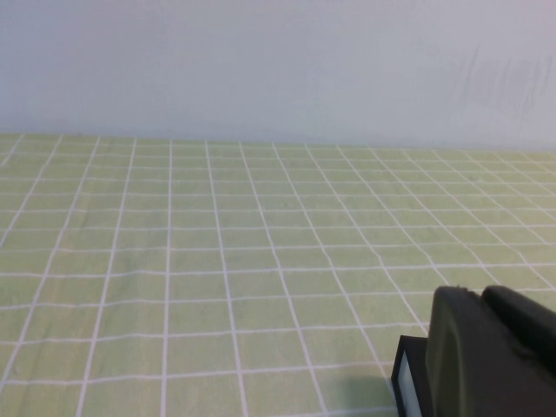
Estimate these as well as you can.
Query: How far does the camera sit from the spot at pixel [95, 133], in cm?
Result: 74.1
Query: Depth of the spot at pixel [436, 335] from the viewer, in cm?
Result: 11.0
Query: Determine the distance from the spot at pixel [436, 335] to the spot at pixel [128, 242]. I need it in cm.
Result: 43.0
Query: depth of the spot at pixel [183, 240]
I need it in cm.
Result: 51.6
Query: Compute the depth difference, the spot at pixel [235, 195] minus the spot at pixel [128, 242]. I need it in cm.
Result: 11.1
Query: What distance separates the spot at pixel [539, 281] from the camera, in cm?
Result: 50.1
